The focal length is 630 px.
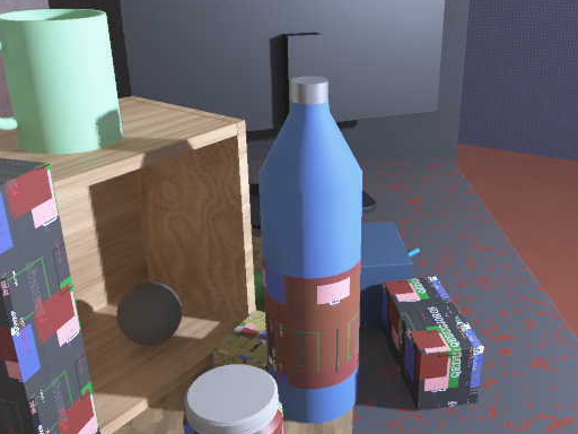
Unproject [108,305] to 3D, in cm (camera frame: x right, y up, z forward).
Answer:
(-21.1, -10.5, 77.0)

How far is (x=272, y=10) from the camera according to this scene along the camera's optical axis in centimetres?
92.9

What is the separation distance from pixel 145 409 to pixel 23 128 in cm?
28.0

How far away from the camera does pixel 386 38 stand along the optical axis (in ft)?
3.29

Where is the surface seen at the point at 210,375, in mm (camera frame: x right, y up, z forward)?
(-55, -114, 460)

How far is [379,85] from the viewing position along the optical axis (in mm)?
1029

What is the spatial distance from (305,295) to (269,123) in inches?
20.17

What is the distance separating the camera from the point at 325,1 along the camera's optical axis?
0.95 meters

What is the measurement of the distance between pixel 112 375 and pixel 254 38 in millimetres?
526

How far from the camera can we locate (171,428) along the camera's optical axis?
1.947ft

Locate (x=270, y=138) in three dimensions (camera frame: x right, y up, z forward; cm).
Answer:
(-3.6, 15.6, 125.4)

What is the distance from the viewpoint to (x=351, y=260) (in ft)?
1.76

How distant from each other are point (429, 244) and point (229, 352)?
0.39 m

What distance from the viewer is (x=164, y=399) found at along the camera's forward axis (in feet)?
2.07

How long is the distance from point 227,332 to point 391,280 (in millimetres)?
191

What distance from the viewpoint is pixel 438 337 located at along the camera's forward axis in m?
0.59

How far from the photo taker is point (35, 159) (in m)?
0.53
